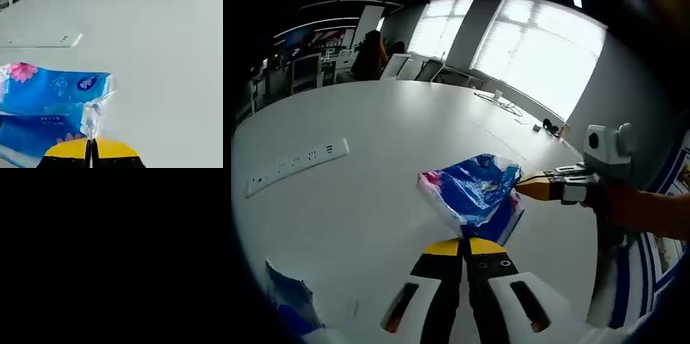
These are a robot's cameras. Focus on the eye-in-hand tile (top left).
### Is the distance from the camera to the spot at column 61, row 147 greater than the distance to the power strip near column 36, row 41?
No.

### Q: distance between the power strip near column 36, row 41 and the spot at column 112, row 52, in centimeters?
23.0 cm.

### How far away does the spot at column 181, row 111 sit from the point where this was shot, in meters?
0.220 m.

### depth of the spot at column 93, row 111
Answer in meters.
0.124 m.

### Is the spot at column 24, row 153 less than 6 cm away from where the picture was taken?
No.

